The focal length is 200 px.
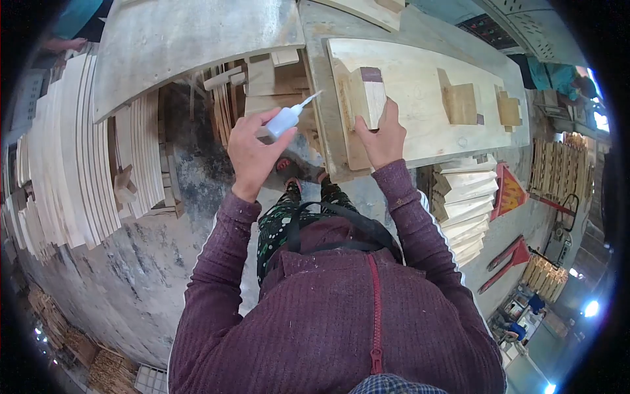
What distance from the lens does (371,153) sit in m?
0.31

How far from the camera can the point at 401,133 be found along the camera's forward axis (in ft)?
0.96

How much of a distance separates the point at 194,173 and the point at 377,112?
1.18 m

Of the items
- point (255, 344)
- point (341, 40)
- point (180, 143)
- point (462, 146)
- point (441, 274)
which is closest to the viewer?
point (255, 344)

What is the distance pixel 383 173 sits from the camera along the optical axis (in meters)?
0.31

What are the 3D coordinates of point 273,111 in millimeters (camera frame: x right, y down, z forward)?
(-56, -137, 294)

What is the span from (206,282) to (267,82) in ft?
1.76

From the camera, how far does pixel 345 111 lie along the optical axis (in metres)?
0.37

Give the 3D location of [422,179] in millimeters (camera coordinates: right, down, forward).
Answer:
(863, -148, 1355)

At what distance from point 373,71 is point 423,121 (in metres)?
0.23

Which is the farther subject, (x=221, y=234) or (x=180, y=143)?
(x=180, y=143)

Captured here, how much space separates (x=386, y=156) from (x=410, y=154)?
0.607 feet

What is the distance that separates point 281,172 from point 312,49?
0.89m

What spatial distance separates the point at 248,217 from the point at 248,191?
4.0 centimetres

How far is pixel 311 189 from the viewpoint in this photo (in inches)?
49.96

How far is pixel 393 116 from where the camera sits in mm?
283

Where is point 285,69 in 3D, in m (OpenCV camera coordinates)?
(-0.072, -0.405, 0.535)

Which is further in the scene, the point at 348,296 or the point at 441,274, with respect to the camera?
the point at 441,274

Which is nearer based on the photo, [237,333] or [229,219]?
[237,333]

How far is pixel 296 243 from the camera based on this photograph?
0.34 m

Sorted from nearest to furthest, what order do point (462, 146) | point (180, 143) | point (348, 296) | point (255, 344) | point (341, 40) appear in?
point (255, 344)
point (348, 296)
point (341, 40)
point (462, 146)
point (180, 143)

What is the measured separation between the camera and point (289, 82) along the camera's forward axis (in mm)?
547

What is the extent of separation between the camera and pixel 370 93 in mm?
280
